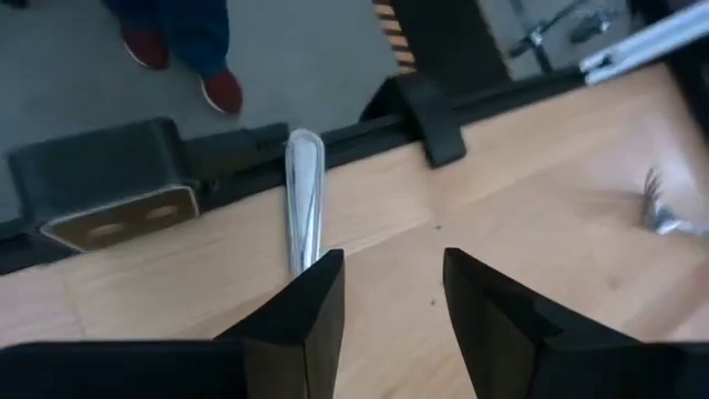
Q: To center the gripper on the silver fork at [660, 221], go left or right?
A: Right.
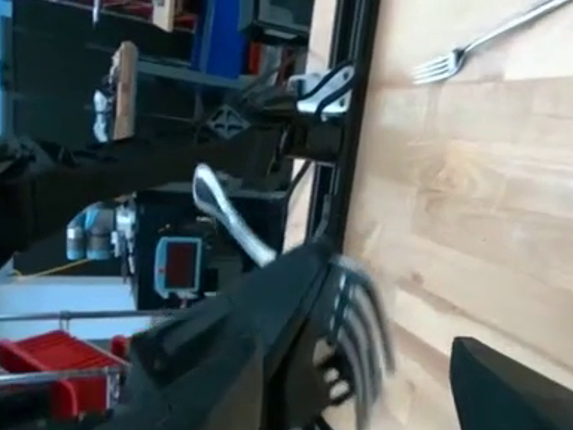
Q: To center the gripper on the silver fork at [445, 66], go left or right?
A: Right.
